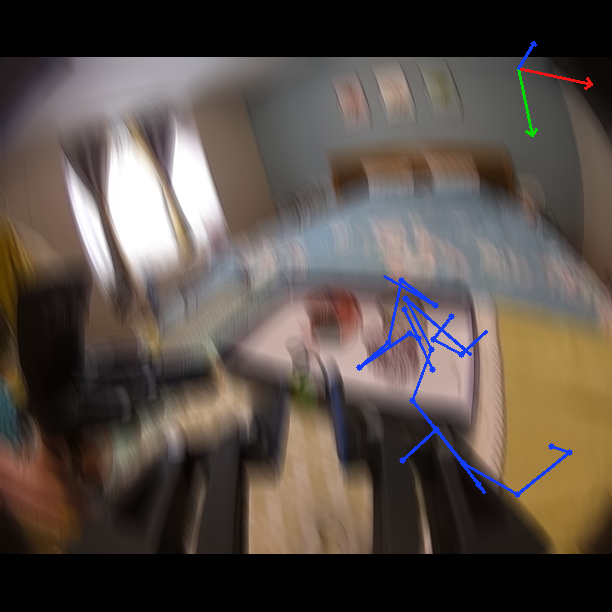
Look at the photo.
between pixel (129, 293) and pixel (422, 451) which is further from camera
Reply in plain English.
Pixel (129, 293), by depth.

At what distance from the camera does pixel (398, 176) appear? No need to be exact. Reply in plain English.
Pixel (398, 176) sits about 166 centimeters away.

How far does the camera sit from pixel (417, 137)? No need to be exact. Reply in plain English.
Maybe 148 centimeters.

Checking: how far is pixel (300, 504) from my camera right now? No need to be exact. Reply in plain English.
The camera is 14 centimeters from pixel (300, 504).

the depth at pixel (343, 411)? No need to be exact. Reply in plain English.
Depth: 9 centimeters.

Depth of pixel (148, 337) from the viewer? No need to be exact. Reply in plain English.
Looks like 38 centimeters.

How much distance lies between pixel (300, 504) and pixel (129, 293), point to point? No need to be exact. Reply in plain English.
approx 226 centimeters

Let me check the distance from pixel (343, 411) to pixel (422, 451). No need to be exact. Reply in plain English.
About 4 centimeters.

